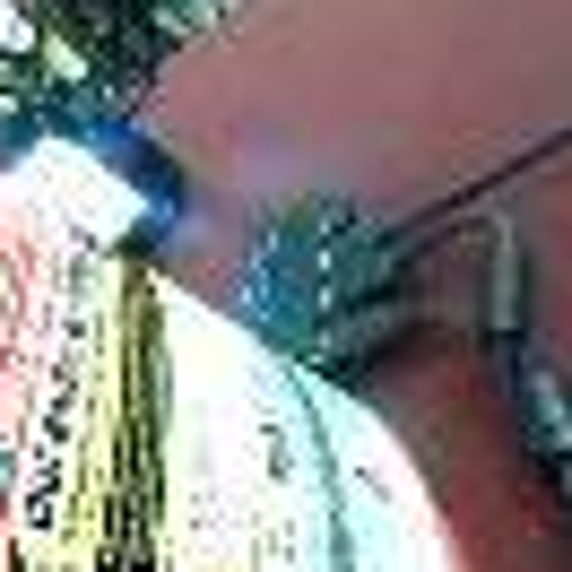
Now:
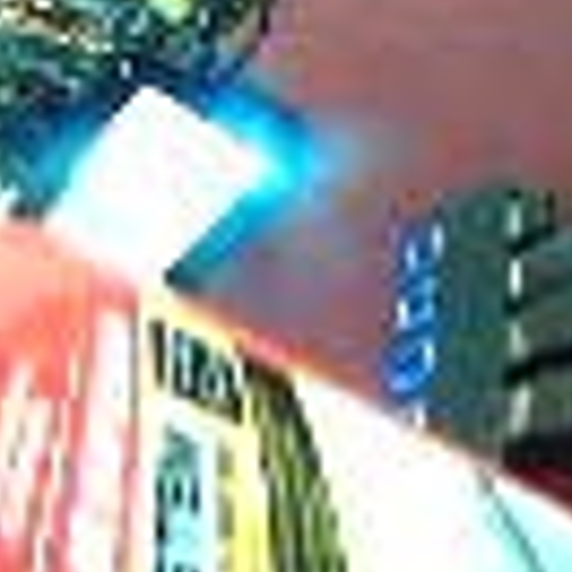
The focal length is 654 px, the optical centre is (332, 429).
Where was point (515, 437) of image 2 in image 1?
[319, 361]
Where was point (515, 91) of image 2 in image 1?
[340, 131]
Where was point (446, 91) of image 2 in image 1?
[290, 136]
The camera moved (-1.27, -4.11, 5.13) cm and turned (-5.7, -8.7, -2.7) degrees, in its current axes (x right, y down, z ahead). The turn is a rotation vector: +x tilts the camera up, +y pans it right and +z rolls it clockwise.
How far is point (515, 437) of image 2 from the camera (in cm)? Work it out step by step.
Match in image 1: (319, 361)
Lens distortion: small
Corrected for the turn = (319, 361) rotated by (5.7, 8.7, 2.7) degrees = (424, 295)
Parallax in y = 295 - 437 = -142 px
Pixels from centre = 295 - 429 = -134 px
Depth = (focal length * move down - pixels from centre * move ahead) / parallax = (654 * (-4.11) - (-134) * 5.13) / (-142) = (-2687.94 - (-687.42)) / (-142) = -2000.52 / (-142) = 14.1 cm
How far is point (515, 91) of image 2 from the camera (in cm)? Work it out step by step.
Match in image 1: (340, 131)
Lens distortion: too large to triangulate
Depth ~ 21.1 cm
